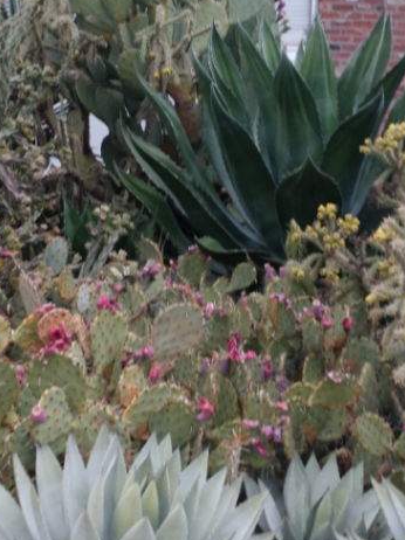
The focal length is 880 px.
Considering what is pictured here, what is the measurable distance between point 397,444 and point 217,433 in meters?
0.40

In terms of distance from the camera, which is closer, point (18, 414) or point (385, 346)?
point (18, 414)

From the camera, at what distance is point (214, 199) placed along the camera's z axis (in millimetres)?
3367

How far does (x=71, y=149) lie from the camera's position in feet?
12.5

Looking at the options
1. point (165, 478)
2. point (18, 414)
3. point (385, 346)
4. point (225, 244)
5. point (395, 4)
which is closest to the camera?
point (165, 478)

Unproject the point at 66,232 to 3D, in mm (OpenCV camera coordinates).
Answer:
(-556, -157, 3574)

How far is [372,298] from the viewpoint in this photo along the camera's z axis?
90.8 inches

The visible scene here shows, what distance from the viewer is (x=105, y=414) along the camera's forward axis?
74.5 inches

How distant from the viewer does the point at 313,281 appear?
2.83 m

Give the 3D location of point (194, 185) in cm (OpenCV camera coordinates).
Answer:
(-3, -33, 342)

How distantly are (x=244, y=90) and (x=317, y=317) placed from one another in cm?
132

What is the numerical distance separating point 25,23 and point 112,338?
64.7 inches

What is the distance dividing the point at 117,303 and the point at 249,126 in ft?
3.62

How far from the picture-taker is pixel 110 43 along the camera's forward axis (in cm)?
390

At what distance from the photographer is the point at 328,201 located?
308cm

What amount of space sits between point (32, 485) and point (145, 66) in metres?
2.34

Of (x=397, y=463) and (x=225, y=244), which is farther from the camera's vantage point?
(x=225, y=244)

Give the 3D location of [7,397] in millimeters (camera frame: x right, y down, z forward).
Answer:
(-399, 260, 1824)

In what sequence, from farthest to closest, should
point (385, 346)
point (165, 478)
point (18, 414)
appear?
point (385, 346) → point (18, 414) → point (165, 478)

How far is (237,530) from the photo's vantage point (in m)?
1.63

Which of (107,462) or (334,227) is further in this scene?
(334,227)

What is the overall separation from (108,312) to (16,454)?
1.57 ft

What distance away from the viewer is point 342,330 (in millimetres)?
2498
